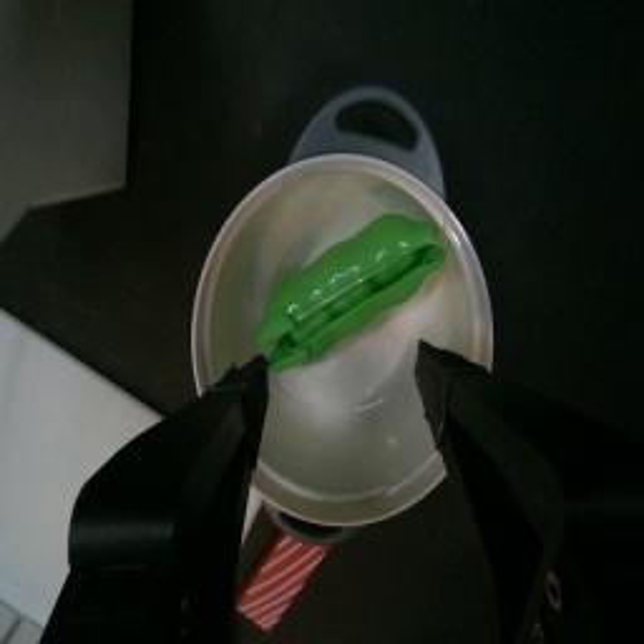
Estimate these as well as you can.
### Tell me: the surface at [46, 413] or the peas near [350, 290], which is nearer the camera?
peas near [350, 290]

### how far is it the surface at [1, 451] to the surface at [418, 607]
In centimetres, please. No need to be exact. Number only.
26

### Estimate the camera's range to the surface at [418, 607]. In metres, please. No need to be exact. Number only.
0.24

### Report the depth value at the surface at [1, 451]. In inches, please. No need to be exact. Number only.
9

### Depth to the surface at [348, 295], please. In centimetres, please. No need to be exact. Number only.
16

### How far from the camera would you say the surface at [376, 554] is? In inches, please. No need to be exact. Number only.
9

